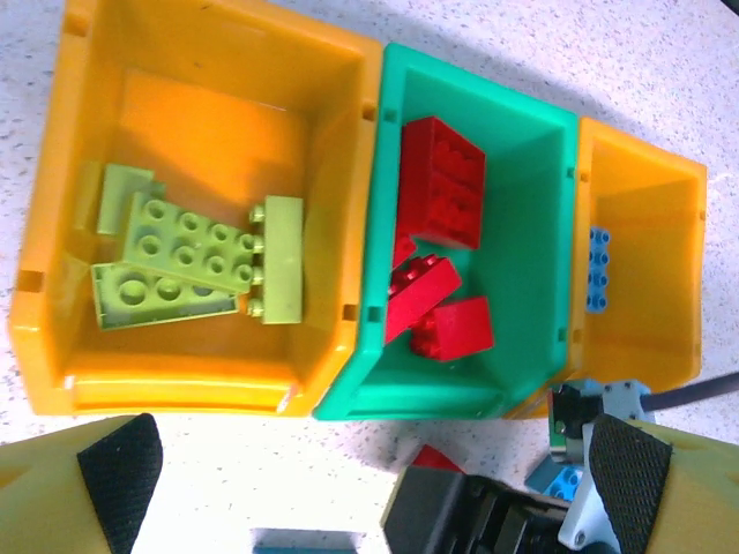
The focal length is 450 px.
In a horizontally flipped, selfie-style version of this photo, is the yellow-orange plastic bin at (243, 98) on the left or right?
A) right B) left
A
Looking from the camera, where would a wedge on the red lego at (442, 166) stop it from drifting sideways into the blue lego at (596, 305), right or left?
A) right B) left
A
Which edge should a side-to-side scan start from, left or right, if the blue lego at (596, 305) is meant to come after the red lego at (442, 166)?
A) right B) left
B
